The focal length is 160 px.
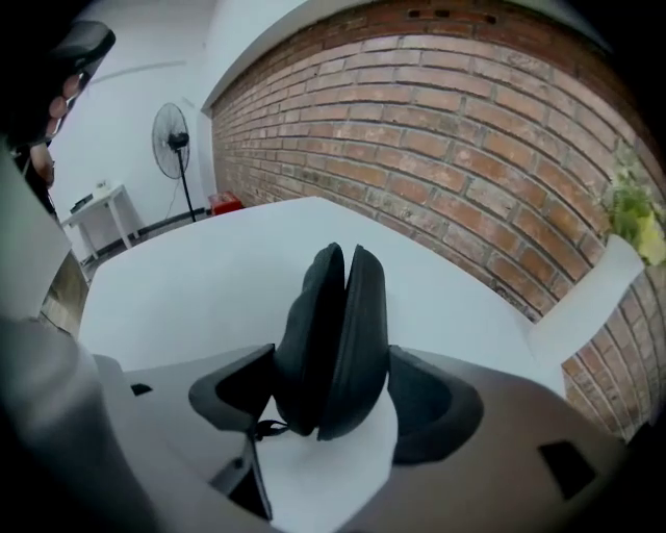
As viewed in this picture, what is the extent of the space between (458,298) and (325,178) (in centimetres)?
53.2

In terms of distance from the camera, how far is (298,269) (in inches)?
8.49

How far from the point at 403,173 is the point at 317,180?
1.045 feet

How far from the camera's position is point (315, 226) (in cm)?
32.2

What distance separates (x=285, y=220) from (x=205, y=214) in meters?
2.373

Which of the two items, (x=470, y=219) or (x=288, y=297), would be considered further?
(x=470, y=219)

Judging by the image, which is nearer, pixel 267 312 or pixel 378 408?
pixel 378 408

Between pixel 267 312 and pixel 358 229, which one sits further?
pixel 358 229

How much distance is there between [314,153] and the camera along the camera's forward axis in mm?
499

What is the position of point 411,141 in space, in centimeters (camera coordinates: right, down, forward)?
(19.2, -30.7, 29.4)

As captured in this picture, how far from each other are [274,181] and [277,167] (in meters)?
0.083

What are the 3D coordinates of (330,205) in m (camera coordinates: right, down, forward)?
(-0.005, -0.179, 0.429)

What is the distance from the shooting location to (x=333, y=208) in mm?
414

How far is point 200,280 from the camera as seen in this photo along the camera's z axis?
0.170 metres

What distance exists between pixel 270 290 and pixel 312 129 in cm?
59.8

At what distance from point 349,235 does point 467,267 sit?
30.9 centimetres

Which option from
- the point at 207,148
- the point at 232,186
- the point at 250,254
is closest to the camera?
the point at 250,254

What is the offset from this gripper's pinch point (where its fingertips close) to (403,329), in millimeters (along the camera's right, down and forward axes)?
(89, 18, 60)

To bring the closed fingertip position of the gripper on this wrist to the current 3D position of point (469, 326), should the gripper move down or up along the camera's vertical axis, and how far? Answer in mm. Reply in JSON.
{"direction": "down", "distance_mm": 32}

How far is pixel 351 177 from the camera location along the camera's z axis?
0.449 m

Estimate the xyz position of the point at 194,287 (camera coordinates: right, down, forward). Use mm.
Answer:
(-173, 24, 160)

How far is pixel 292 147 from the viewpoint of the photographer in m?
0.555

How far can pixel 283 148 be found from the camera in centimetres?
59.2

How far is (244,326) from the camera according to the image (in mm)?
141

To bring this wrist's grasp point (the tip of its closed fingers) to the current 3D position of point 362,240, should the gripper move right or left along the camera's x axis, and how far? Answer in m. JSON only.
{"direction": "right", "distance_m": 0.067}

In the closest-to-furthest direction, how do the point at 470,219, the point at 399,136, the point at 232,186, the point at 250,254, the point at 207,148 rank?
the point at 250,254 < the point at 470,219 < the point at 399,136 < the point at 232,186 < the point at 207,148

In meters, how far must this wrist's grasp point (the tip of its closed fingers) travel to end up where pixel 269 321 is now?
0.073
